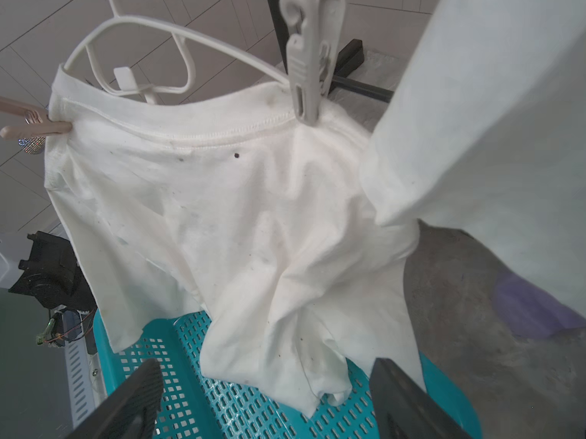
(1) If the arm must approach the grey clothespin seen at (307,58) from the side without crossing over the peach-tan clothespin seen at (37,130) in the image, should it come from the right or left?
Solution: Right.
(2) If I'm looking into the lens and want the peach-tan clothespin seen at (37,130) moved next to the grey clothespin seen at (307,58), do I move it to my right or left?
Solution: Left.
